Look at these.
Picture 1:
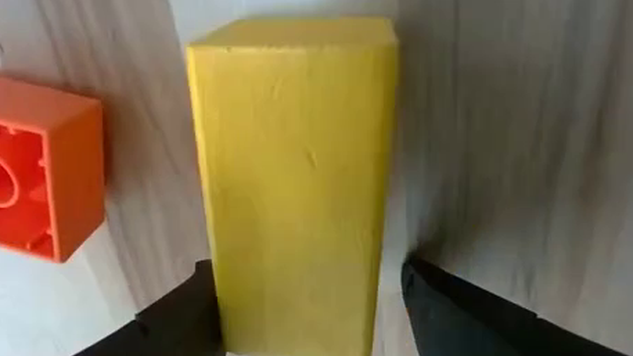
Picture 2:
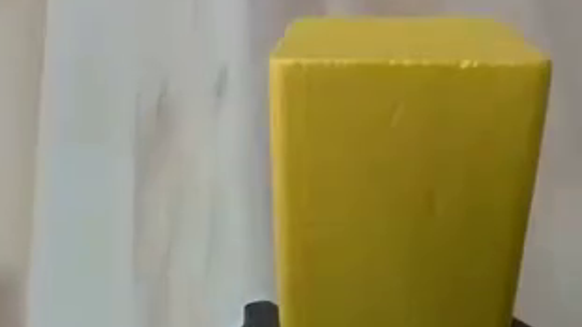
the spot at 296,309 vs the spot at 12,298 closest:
The spot at 296,309.
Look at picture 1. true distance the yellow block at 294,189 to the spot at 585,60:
5.7 cm.
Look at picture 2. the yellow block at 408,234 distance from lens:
6.6 cm.
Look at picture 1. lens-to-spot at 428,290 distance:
9.3 cm.
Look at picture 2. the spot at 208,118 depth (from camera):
25.5 cm.
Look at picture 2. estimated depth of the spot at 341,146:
6.4 cm.
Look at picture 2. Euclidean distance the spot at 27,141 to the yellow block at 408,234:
23.5 cm.
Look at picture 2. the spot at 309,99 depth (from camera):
6.3 cm.
